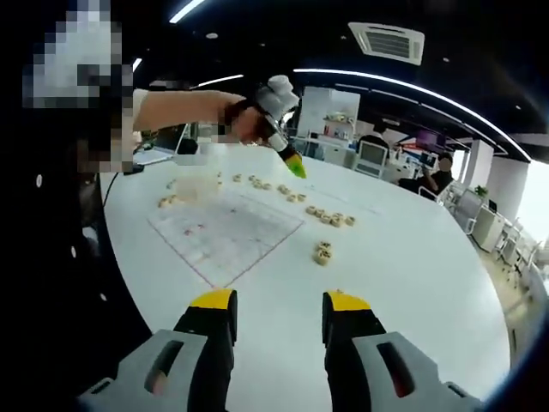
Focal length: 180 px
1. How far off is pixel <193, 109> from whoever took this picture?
approximately 274 mm
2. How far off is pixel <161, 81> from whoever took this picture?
approximately 3712 mm
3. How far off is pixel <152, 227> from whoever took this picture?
approximately 289 mm
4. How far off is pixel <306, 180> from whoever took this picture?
approximately 687 mm
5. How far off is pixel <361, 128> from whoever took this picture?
approximately 4725 mm
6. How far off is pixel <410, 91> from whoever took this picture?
approximately 2902 mm
